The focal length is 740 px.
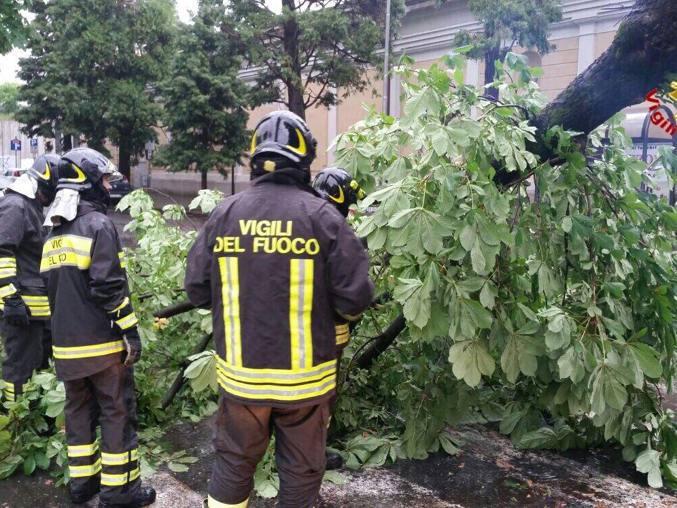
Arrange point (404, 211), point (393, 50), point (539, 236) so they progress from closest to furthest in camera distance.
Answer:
point (404, 211)
point (539, 236)
point (393, 50)

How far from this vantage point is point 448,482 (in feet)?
14.2

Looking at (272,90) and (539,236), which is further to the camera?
(272,90)

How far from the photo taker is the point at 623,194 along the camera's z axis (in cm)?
452

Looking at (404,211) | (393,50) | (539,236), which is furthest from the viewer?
(393,50)

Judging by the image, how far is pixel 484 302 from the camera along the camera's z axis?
152 inches

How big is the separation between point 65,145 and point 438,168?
3119 cm

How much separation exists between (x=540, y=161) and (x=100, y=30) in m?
29.1

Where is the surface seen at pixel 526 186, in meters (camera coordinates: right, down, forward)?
(1.17, -0.42, 4.61)

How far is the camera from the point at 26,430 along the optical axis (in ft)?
14.8

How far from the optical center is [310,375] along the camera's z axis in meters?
3.02

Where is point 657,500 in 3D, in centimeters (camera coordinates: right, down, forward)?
(178, 137, 413)

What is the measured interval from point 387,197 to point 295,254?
961 mm

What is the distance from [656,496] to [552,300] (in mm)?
1234

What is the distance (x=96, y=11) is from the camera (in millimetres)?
30536

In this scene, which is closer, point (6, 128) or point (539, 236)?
point (539, 236)

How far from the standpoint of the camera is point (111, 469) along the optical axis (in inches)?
152

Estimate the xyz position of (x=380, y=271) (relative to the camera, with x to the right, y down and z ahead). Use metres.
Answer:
(0.27, 0.11, 4.71)

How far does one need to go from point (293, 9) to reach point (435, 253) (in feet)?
71.6

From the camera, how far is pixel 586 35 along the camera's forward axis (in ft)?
70.8

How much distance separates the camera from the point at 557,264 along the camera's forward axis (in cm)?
430

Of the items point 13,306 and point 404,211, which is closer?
point 404,211

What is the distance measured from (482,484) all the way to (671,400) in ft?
9.09
